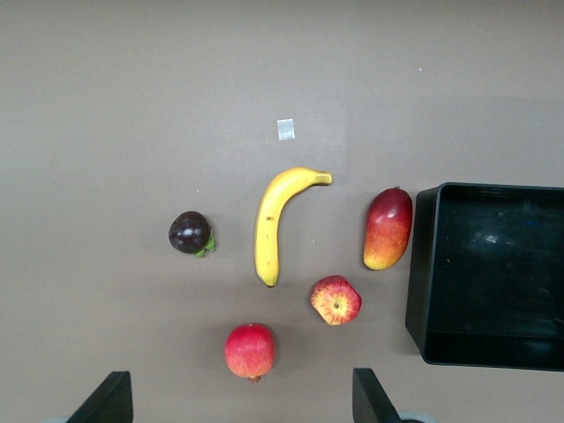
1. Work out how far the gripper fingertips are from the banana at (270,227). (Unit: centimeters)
38.9 centimeters
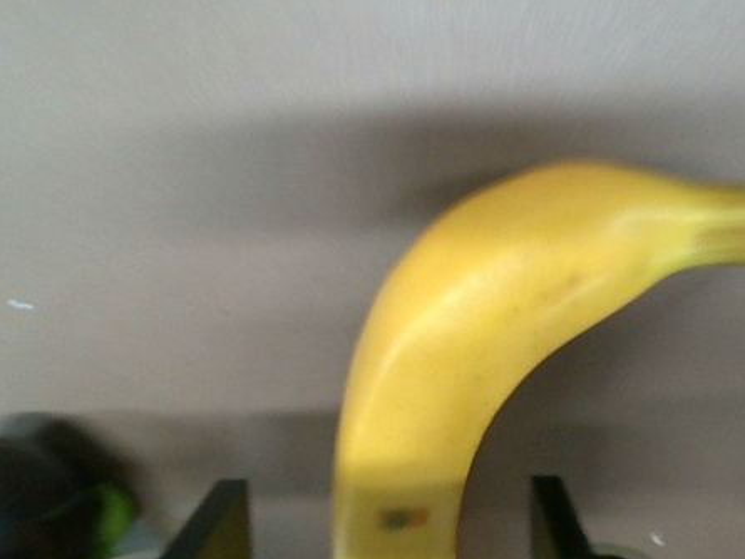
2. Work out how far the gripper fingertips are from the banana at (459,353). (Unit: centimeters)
5.3 centimeters
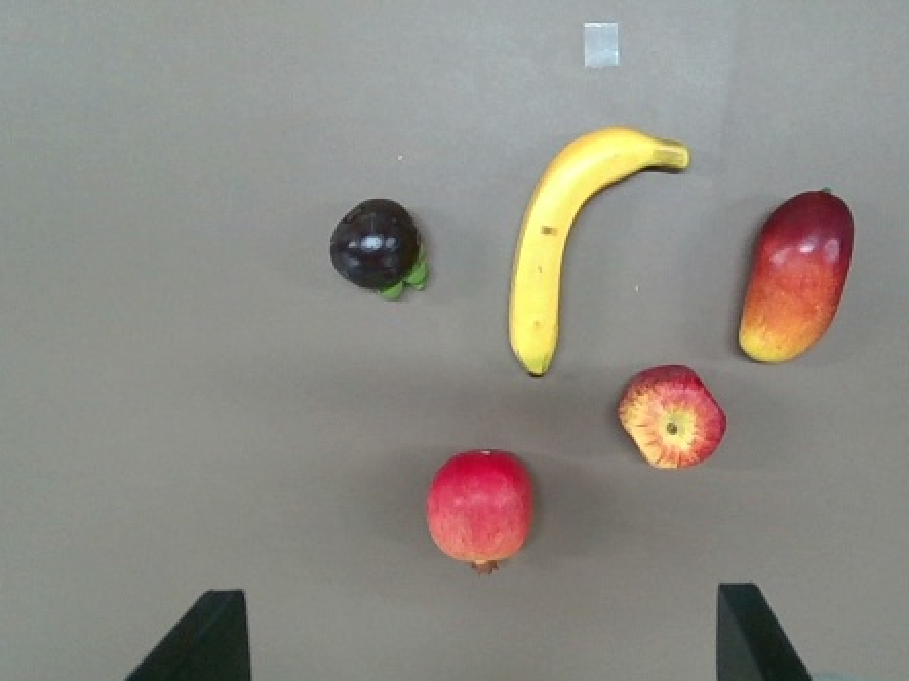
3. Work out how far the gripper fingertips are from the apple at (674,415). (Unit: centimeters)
37.8 centimeters
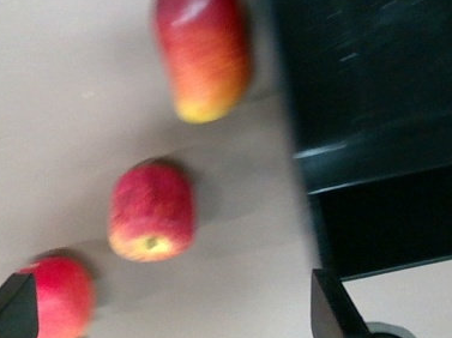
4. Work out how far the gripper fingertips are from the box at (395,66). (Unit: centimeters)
27.3 centimeters
